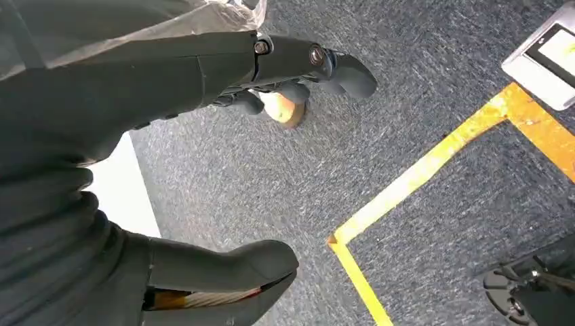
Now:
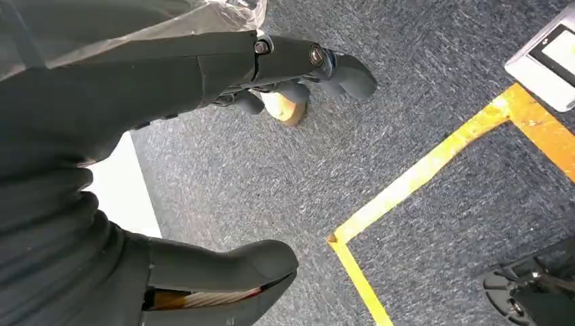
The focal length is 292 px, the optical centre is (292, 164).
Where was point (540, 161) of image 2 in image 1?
[538, 160]
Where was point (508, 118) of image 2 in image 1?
[505, 117]
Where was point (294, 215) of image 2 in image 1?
[294, 217]
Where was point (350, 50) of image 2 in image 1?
[348, 51]
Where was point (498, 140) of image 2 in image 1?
[496, 139]
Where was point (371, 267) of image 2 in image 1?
[371, 268]
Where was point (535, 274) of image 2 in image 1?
[534, 273]
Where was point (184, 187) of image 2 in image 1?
[184, 190]
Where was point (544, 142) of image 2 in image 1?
[541, 141]
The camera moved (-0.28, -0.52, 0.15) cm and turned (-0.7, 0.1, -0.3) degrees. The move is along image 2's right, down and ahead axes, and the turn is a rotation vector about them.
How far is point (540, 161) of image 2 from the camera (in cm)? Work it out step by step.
In image 1: (538, 160)
Lens distortion: small
Corrected for the turn = (538, 160) rotated by (0.7, -0.1, 0.3) degrees = (537, 158)
Shift in x = 537 - 540 = -3 px, too small to triangulate
Estimated depth ~ 45.5 cm
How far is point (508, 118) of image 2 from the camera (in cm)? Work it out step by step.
In image 1: (505, 117)
Lens distortion: small
Corrected for the turn = (505, 117) rotated by (0.7, -0.1, 0.3) degrees = (505, 115)
Shift in x = 505 - 508 = -3 px, too small to triangulate
Estimated depth ~ 48.1 cm
